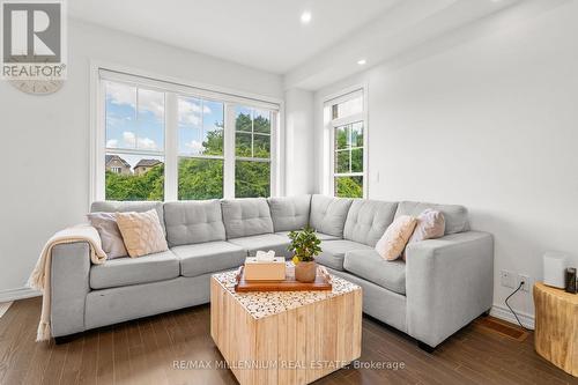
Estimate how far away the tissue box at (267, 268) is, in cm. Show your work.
Endpoints: (243, 269), (286, 268)
True size ≈ 25.6 cm
Size in the image = √((286 − 243)² + (269 − 268)²) = 43 px
Focal length ≈ 280 px
Depth = focal length × true size ÷ size in the image = 280 × 25.6 ÷ 43 = 166.7 cm
